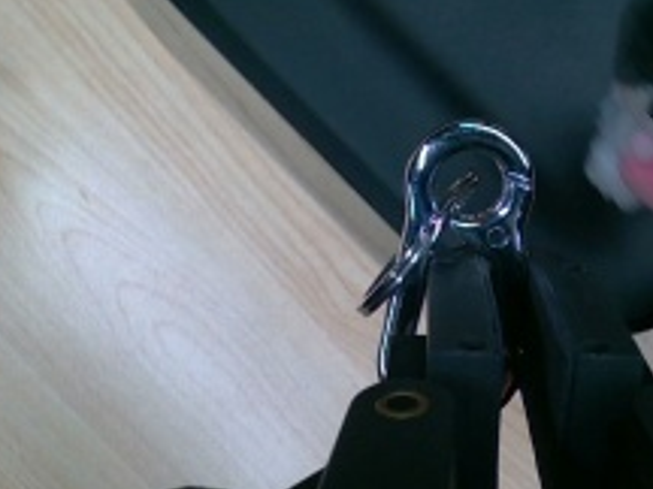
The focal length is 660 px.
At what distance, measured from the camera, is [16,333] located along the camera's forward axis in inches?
10.91

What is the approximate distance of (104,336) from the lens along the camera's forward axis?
27.2 cm

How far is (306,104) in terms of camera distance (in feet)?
0.867

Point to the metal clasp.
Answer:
(467, 206)

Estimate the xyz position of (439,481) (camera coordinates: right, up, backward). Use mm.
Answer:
(11, -22, -60)

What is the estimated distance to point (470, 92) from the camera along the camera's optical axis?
0.829ft

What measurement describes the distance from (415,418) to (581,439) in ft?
0.072

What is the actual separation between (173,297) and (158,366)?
1.09 inches

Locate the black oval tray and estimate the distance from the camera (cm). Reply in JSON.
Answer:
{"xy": [309, 55], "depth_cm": 26.5}

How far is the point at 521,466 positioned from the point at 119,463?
15.6cm

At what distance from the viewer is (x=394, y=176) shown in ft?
0.843

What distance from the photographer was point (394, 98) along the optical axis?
0.258 meters

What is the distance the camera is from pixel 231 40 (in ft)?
0.886

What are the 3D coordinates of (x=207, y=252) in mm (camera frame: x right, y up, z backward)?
(-45, -3, -267)

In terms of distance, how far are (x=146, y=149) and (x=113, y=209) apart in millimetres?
27

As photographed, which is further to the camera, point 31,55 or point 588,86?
point 31,55

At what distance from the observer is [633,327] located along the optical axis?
23.7 centimetres

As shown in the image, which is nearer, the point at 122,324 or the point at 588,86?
the point at 588,86

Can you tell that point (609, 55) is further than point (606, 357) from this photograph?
Yes
